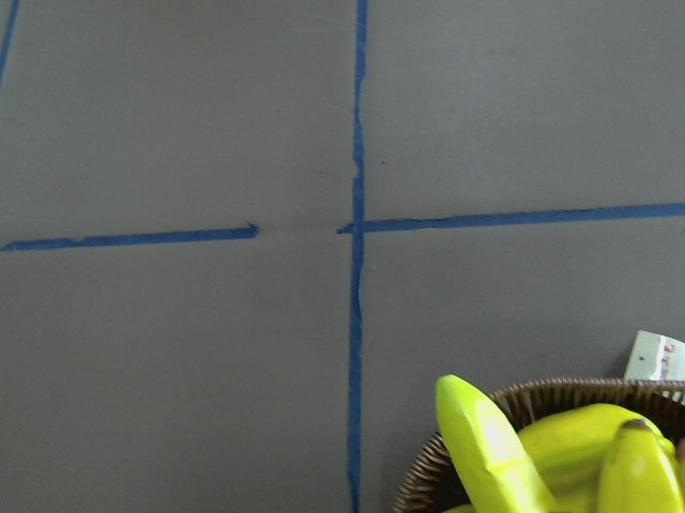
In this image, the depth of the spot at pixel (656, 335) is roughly 14 inches.
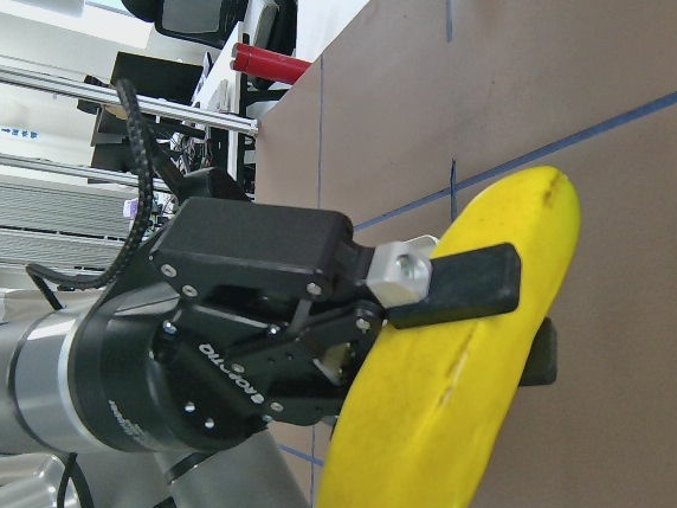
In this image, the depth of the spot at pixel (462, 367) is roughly 6 inches.
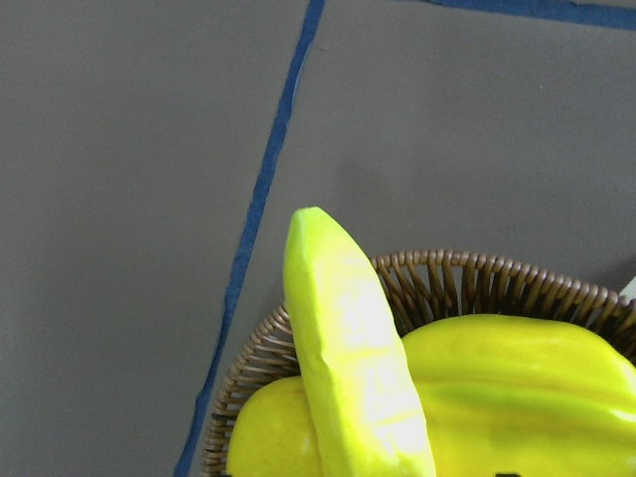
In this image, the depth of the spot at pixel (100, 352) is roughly 12 inches.
